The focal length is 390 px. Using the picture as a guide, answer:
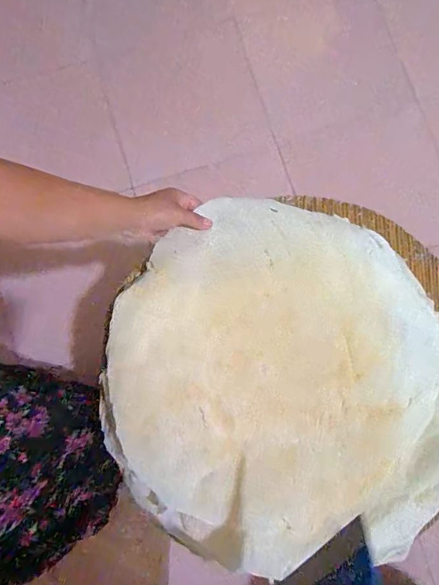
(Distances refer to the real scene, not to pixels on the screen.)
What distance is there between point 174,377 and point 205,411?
0.236 feet

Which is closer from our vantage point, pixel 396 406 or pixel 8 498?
pixel 396 406

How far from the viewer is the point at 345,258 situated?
0.59m

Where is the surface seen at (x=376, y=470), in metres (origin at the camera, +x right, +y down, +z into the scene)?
(0.233, 0.263, 0.542)

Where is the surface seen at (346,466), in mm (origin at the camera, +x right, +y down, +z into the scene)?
(190, 260, 551)

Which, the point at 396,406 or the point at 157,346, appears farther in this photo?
the point at 157,346

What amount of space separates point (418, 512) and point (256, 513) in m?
0.24

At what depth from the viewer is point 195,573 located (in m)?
1.19

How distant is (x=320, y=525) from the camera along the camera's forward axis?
518 millimetres

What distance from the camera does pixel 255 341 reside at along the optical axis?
627mm

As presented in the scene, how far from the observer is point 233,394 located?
0.61 metres

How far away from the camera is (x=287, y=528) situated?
525 mm

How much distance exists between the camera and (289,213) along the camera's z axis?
24.02 inches

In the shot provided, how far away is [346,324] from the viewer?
1.939 feet

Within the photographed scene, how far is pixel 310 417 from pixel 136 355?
28.7 cm

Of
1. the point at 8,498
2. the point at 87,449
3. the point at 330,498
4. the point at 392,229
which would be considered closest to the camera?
the point at 330,498

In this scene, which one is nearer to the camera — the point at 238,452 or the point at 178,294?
the point at 238,452

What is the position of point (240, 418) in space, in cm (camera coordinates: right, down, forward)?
(3.3, 19.6, 59.1)

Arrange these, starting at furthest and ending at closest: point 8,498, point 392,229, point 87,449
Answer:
point 87,449, point 392,229, point 8,498

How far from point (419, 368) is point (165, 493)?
1.349ft

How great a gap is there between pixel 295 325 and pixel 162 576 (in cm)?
81.1

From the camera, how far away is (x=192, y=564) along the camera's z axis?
1221 mm

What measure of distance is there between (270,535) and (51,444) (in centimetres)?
41.3
